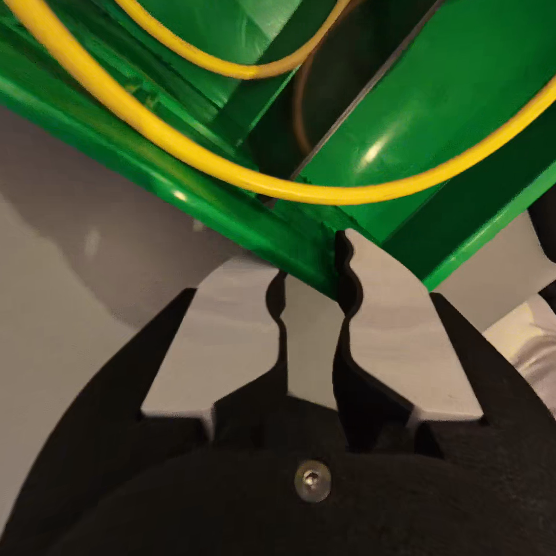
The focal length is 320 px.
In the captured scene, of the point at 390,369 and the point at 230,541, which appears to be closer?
the point at 230,541

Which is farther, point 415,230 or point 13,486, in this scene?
point 13,486

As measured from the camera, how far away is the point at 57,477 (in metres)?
0.060

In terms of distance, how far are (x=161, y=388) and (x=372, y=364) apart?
4.5 cm

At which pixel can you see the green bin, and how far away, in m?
[60, 106], 0.069 m

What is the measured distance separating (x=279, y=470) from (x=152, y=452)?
24 millimetres

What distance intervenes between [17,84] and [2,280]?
6.86 inches

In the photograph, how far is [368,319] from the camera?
8.3 cm

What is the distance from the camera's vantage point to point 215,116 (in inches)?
5.66

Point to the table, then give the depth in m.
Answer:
(39, 267), 0.200 m

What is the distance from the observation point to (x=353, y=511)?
0.156ft

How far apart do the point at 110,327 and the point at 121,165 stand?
187 mm

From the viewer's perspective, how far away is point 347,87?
0.349 ft

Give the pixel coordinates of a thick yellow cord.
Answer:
(306, 194)

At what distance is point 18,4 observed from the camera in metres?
0.062

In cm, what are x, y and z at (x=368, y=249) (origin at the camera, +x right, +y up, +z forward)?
(3.3, 1.1, 11.0)

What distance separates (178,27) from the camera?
5.49 inches

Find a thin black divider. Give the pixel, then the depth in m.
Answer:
(430, 12), 0.087 m

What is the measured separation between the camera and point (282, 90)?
0.507 ft

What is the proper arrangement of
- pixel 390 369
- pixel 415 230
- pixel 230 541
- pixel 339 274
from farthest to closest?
pixel 415 230 → pixel 339 274 → pixel 390 369 → pixel 230 541

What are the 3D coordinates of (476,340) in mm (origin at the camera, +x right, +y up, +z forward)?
(50, -15, 75)
